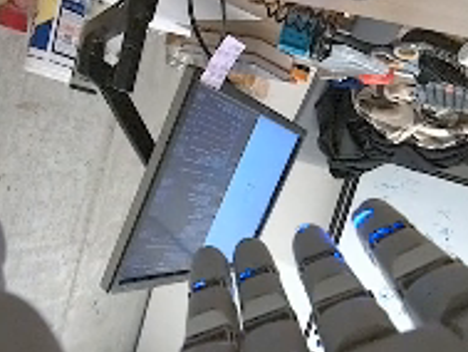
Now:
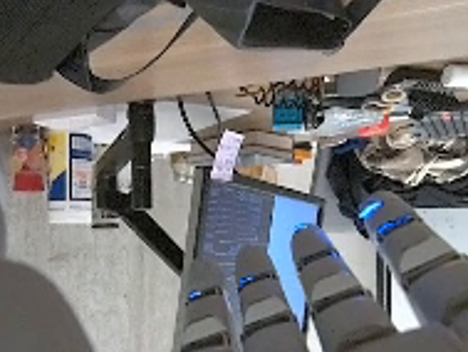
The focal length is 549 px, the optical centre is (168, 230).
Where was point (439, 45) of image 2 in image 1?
[467, 22]
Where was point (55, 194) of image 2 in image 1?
[37, 40]
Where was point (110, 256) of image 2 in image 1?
[80, 120]
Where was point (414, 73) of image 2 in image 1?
[434, 38]
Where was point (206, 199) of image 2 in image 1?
[190, 102]
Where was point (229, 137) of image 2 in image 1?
[230, 43]
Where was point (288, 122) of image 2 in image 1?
[294, 45]
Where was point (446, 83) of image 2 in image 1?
[462, 58]
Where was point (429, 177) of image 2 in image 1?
[413, 138]
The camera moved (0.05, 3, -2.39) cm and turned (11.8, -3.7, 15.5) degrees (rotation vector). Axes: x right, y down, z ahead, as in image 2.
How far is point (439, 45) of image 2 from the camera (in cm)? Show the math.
Same point in image 1: (467, 22)
Lens distortion: small, but non-square pixels can throw off triangulation
Depth: about 64.8 cm
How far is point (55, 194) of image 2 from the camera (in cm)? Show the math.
Same point in image 1: (37, 40)
Lens distortion: small, but non-square pixels can throw off triangulation
Depth: about 129.2 cm
